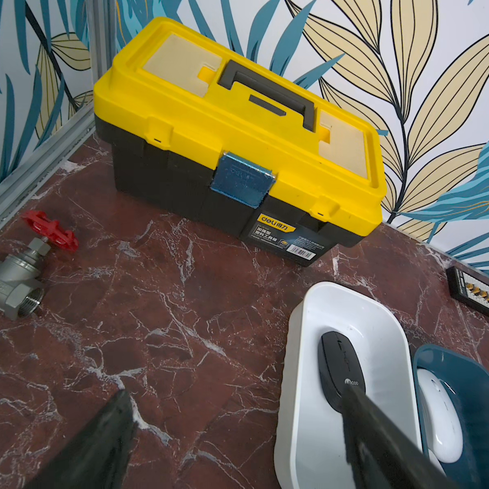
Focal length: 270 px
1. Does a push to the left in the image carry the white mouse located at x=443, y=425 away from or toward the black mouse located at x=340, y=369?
Toward.
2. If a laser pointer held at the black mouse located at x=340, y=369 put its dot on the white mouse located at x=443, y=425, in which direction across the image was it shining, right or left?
Right.
